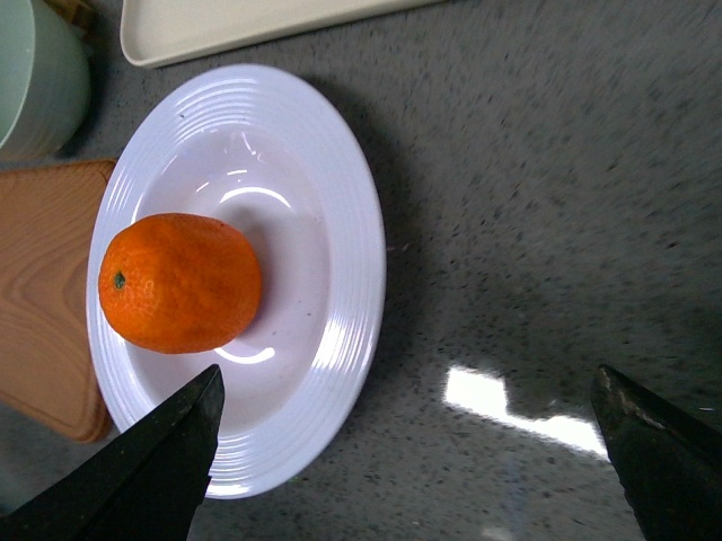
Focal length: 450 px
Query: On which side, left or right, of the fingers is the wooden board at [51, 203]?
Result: left
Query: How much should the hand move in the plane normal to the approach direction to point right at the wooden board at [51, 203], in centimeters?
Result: left by 26.7 centimeters, down by 6.3 centimeters
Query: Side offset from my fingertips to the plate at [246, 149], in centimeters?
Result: left by 7.2 centimeters
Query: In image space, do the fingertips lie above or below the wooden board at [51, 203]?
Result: below
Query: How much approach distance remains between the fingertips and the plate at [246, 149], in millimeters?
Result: ~173 millimeters
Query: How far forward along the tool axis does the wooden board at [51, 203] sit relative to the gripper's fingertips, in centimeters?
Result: ~27.5 centimeters
